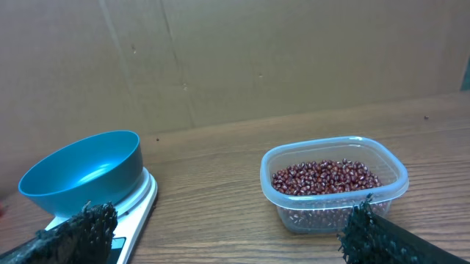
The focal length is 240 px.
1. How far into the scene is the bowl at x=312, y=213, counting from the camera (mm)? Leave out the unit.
254
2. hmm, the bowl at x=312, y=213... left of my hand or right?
right
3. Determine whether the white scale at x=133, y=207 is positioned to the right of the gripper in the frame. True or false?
false
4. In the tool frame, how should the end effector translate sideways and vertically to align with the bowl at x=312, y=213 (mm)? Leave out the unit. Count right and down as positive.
[84, 115]
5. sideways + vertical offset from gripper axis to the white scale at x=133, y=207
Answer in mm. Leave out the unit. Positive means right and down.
[-151, 181]
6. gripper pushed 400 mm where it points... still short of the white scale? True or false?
false
